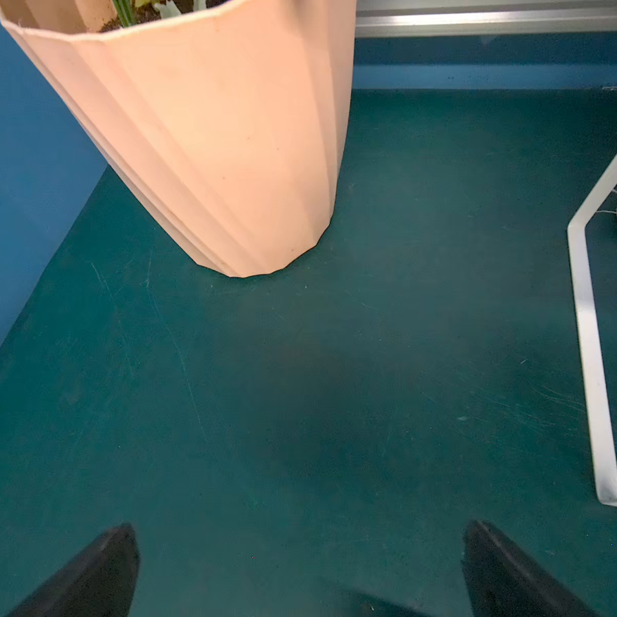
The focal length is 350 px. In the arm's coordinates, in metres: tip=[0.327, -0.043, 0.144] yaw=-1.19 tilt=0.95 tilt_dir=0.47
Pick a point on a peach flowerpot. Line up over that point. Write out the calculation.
Peach flowerpot: pixel (212, 134)
Spot straight below the gripper: (324, 518)
Error right in the image ≈ -0.041 m
Error up in the image ≈ 0.153 m
Image right, in the arm's axes = (cos(yaw), sin(yaw)) = (cos(-1.19), sin(-1.19)) = (0.372, -0.928)
Image up, in the arm's axes = (-sin(yaw), cos(yaw)) = (0.928, 0.372)
Move = error right × image right + error up × image up = -0.041 × (0.372, -0.928) + 0.153 × (0.928, 0.372) = (0.127, 0.095) m
New position = tip + move = (0.327, -0.043) + (0.127, 0.095) = (0.454, 0.052) m
Distance to move = √(0.127² + 0.095²) = 0.159 m
Lined up before the move (within 0.02 m)? 0.159 ≥ 0.02, so no
